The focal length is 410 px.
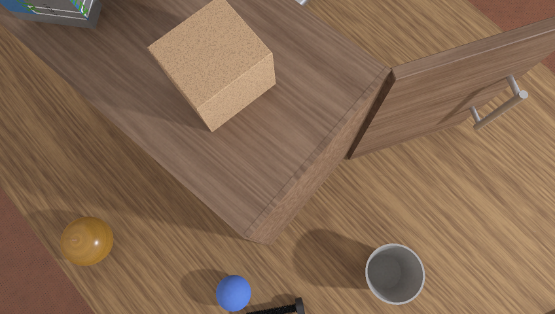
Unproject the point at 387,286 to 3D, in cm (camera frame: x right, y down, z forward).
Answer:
(18.3, 21.6, 68.8)

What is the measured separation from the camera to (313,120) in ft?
1.287

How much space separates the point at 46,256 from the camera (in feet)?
5.368

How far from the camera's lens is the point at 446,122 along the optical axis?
689 millimetres

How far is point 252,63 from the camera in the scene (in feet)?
1.109

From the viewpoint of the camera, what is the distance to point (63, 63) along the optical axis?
1.365 feet

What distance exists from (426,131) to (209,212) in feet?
1.317

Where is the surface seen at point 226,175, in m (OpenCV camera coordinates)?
(-0.048, 0.017, 0.383)

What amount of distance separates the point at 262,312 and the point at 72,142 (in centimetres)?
46.6

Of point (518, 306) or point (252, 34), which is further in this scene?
point (518, 306)

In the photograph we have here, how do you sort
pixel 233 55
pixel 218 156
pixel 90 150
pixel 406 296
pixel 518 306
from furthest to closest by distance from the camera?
pixel 90 150 → pixel 518 306 → pixel 406 296 → pixel 218 156 → pixel 233 55

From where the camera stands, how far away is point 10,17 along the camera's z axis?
0.431 m

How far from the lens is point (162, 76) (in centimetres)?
40.9

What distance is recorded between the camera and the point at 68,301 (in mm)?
1593

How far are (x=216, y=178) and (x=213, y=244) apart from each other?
1.200 ft

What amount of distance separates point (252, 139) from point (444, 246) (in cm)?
47.0
